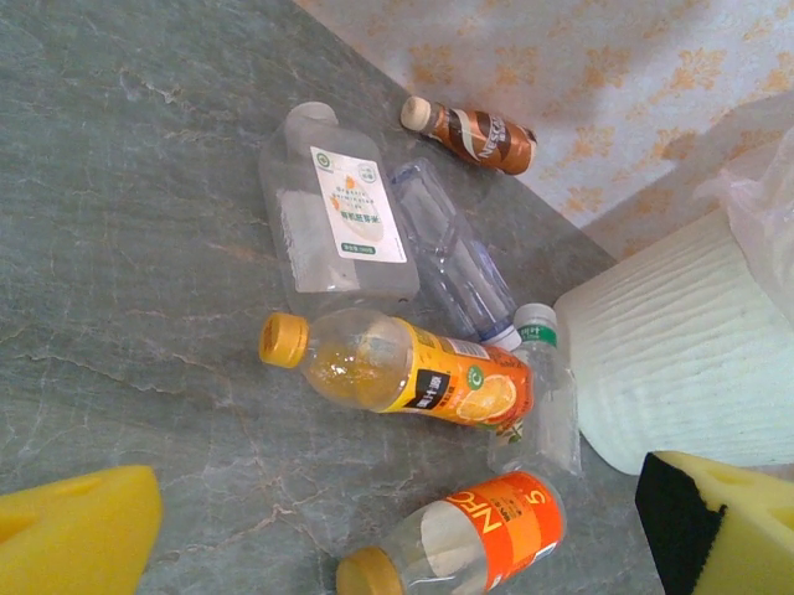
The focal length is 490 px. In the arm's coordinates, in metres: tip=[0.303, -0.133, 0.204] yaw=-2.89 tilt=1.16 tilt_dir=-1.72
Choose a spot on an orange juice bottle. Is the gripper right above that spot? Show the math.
Orange juice bottle: at (362, 358)
Going straight down, the gripper lands at: (122, 547)
Offset right in the picture ≈ 0.089 m
Offset up in the picture ≈ 0.099 m
Picture right, in the arm's axes = (cos(yaw), sin(yaw)) = (cos(-2.89), sin(-2.89)) = (-0.969, -0.249)
Picture up, in the arm's axes = (-sin(yaw), cos(yaw)) = (0.249, -0.969)
Move = offset right × picture right + offset up × picture up = 0.089 × (-0.969, -0.249) + 0.099 × (0.249, -0.969) = (-0.062, -0.118) m
Goal = tip + move = (0.303, -0.133) + (-0.062, -0.118) = (0.241, -0.251) m
Distance to move = √((-0.062)² + (-0.118)²) = 0.133 m
Lined up (within 0.02 m)? 0.133 ≥ 0.02, so no
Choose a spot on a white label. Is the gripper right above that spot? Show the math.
White label: at (351, 185)
Going straight down, the gripper lands at: (122, 547)
Offset right in the picture ≈ 0.078 m
Offset up in the picture ≈ 0.230 m
Picture right, in the arm's axes = (cos(yaw), sin(yaw)) = (cos(-2.89), sin(-2.89)) = (-0.969, -0.249)
Picture up, in the arm's axes = (-sin(yaw), cos(yaw)) = (0.249, -0.969)
Move = offset right × picture right + offset up × picture up = 0.078 × (-0.969, -0.249) + 0.230 × (0.249, -0.969) = (-0.018, -0.242) m
Goal = tip + move = (0.303, -0.133) + (-0.018, -0.242) = (0.285, -0.375) m
Distance to move = √((-0.018)² + (-0.242)²) = 0.243 m
Lined up (within 0.02 m)? 0.243 ≥ 0.02, so no
